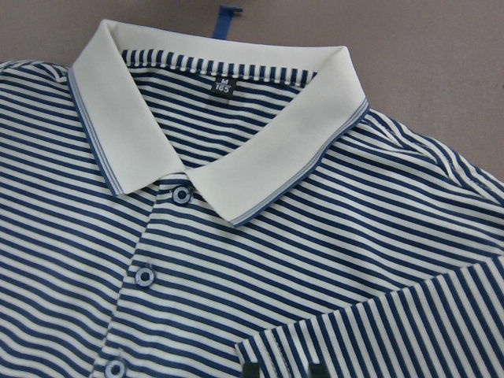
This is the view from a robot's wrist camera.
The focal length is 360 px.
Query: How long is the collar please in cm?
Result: 16.0 centimeters
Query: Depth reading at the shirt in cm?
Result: 21.3 centimeters
